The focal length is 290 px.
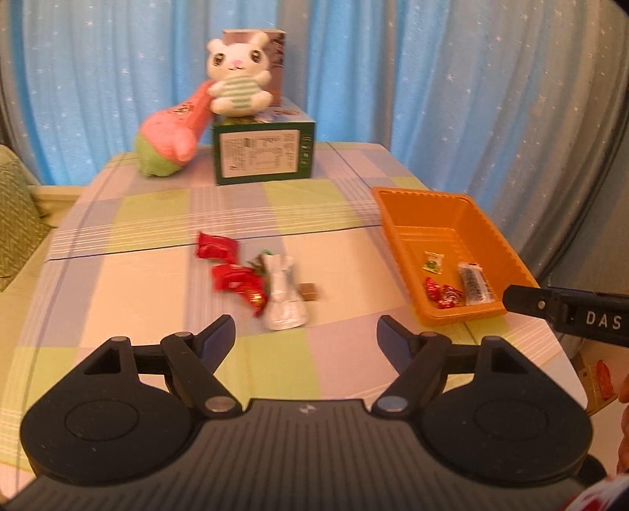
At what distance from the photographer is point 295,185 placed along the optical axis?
0.586m

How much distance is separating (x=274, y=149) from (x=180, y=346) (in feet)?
1.705

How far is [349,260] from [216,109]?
364mm

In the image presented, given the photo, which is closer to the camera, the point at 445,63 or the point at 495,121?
the point at 445,63

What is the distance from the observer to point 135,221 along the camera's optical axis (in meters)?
0.460

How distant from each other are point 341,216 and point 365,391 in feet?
1.039

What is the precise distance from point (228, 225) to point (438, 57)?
0.797 metres

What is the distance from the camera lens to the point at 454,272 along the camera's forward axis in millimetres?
436

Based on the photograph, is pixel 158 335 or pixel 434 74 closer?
pixel 158 335

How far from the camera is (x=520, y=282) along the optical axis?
0.353 metres

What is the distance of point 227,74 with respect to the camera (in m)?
0.475

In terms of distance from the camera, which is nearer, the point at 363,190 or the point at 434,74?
the point at 363,190

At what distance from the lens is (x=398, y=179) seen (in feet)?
2.181

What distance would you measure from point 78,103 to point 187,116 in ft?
2.281

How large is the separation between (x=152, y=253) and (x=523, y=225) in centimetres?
126.4

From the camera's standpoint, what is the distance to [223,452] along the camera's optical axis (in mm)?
44

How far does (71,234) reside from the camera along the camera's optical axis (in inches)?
16.40

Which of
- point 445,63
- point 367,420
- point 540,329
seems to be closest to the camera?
point 367,420

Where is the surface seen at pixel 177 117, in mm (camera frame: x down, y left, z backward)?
(-287, 282, -553)

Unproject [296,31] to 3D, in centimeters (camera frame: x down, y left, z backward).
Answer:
(-56.3, 2.6, -61.0)

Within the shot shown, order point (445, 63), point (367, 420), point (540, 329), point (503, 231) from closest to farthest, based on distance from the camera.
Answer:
1. point (367, 420)
2. point (540, 329)
3. point (445, 63)
4. point (503, 231)

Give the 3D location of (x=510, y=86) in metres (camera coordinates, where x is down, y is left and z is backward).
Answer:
(-0.545, -0.688, -0.697)

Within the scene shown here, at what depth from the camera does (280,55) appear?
1.792 feet
